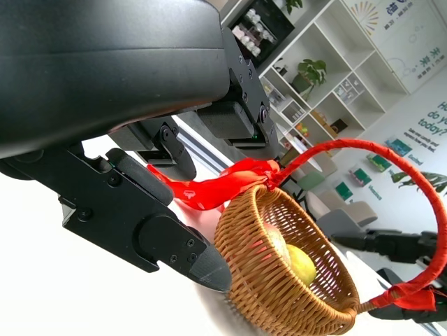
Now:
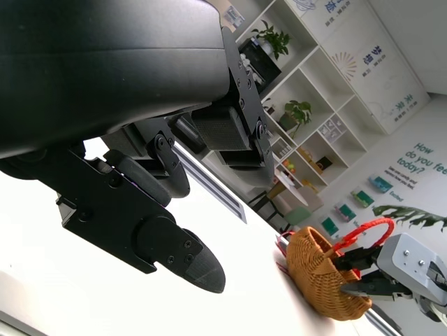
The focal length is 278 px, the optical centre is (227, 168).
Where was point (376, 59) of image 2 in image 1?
[401, 8]
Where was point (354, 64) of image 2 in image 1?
[376, 15]
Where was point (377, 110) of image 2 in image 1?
[399, 67]
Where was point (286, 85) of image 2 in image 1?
[299, 42]
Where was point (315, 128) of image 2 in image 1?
[330, 89]
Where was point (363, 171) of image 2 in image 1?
[380, 134]
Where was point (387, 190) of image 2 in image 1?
[406, 153]
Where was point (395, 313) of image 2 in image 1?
[408, 276]
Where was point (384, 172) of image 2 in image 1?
[403, 134]
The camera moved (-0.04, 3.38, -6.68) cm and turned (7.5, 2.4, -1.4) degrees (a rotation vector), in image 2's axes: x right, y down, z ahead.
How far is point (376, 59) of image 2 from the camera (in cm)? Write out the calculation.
Same point in image 1: (401, 8)
Lens distortion: small
With the camera's turn undone = (401, 8) rotated by (-7.5, -2.4, 1.4) degrees = (378, 60)
Parallax in x = 378 - 376 = 2 px, too small to triangulate
Estimated depth: about 346.4 cm
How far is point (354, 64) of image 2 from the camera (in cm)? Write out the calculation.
Same point in image 1: (376, 15)
Lens distortion: small
With the camera's turn undone = (376, 15) rotated by (-7.5, -2.4, 1.4) degrees = (356, 65)
Parallax in x = 356 - 354 = 2 px, too small to triangulate
Estimated depth: about 348.8 cm
